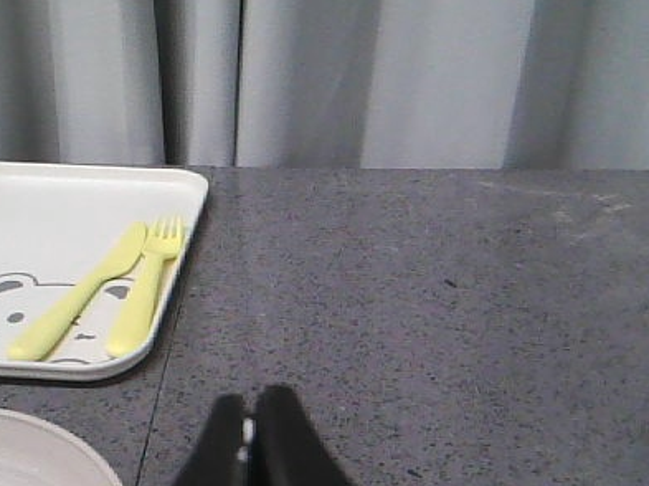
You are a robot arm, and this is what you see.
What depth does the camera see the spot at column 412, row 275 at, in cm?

53.5cm

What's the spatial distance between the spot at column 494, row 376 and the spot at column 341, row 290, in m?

0.114m

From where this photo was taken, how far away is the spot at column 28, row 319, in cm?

45.9cm

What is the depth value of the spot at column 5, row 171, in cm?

64.0cm

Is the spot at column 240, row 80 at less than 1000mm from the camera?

yes

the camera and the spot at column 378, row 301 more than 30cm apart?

yes

